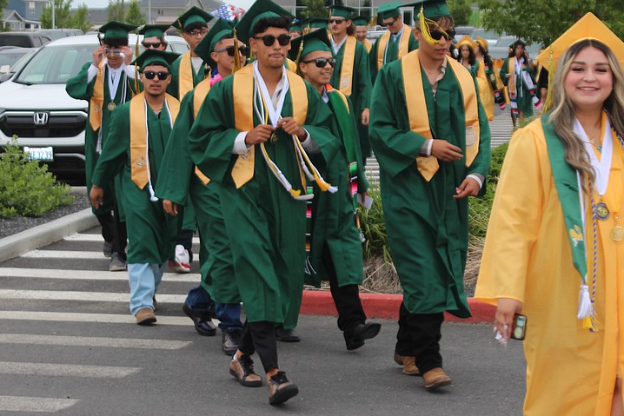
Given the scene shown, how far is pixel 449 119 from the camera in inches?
271

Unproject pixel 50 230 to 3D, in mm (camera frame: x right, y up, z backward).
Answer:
(-2463, -212, -11621)

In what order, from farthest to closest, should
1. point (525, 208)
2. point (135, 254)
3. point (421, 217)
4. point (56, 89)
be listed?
point (56, 89) > point (135, 254) > point (421, 217) > point (525, 208)

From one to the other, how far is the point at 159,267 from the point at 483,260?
15.1 ft

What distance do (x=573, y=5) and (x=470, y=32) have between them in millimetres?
24935

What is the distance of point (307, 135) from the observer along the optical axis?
6.54 metres

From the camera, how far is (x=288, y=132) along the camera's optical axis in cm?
642

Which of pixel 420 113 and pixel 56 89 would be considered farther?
pixel 56 89

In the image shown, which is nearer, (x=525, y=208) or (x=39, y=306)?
(x=525, y=208)

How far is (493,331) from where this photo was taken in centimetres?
835

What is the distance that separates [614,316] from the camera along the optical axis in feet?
13.8

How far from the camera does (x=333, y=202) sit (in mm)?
7124

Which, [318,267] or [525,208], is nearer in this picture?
[525,208]

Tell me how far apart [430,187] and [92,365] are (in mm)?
2352

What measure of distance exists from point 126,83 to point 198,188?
2.47 m

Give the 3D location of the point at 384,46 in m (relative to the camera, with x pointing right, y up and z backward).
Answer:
(0.76, 1.69, -12.63)

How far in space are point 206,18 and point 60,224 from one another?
3.08 m

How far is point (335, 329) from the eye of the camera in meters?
8.41

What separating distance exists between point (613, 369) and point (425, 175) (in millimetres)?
2704

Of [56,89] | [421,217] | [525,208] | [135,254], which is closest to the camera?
[525,208]

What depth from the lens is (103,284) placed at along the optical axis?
10.0 m

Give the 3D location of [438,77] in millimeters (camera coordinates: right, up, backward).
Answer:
(726, 749, -6946)

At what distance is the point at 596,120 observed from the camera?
173 inches
